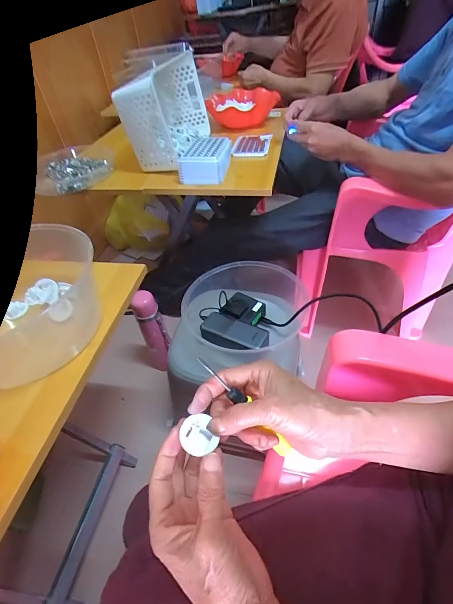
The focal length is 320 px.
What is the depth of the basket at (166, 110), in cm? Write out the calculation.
Opposite edges: (146, 70), (177, 170)
Physical size ≈ 25.9 cm
Size in pixels = sqrt((177 - 146)^2 + (170 - 70)^2) = 105 px
Distance from the camera = focal length * physical size / size in pixels = 320 * 25.9 / 105 = 78.9 cm
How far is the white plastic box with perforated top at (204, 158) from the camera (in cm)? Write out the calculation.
Opposite edges: (177, 160), (230, 160)
Physical size ≈ 12.0 cm
Size in pixels = 230 - 177 = 53 px
Distance from the camera = focal length * physical size / size in pixels = 320 * 12.0 / 53 = 72.5 cm
